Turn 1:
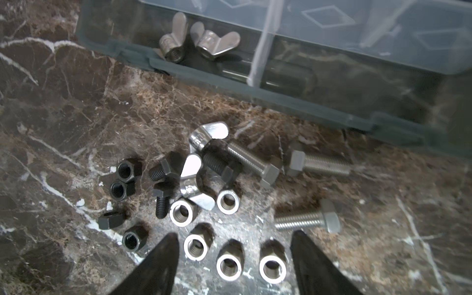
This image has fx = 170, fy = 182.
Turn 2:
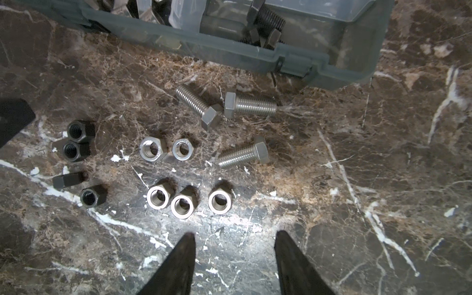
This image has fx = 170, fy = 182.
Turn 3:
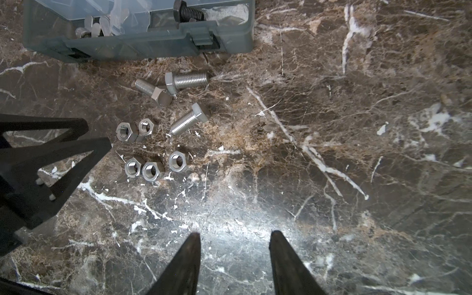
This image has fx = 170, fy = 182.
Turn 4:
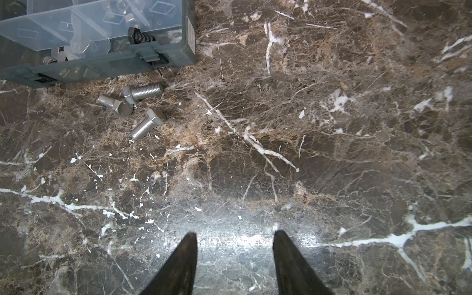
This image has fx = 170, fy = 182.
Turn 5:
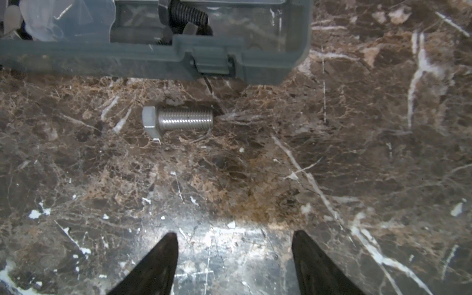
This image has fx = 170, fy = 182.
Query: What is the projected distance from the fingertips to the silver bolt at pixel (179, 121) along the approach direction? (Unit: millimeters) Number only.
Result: 57
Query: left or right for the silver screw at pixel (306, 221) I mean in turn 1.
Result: right
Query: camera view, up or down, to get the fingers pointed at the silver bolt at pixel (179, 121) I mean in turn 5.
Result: up
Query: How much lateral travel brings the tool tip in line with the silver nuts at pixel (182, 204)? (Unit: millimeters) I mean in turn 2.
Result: left 59
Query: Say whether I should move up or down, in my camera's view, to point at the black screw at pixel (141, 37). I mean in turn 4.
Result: up
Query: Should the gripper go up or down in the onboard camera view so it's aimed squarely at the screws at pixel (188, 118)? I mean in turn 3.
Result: up
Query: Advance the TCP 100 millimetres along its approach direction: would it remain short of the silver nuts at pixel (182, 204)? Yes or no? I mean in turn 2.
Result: No
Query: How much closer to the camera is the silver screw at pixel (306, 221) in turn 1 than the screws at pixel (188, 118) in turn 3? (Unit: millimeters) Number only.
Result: 63
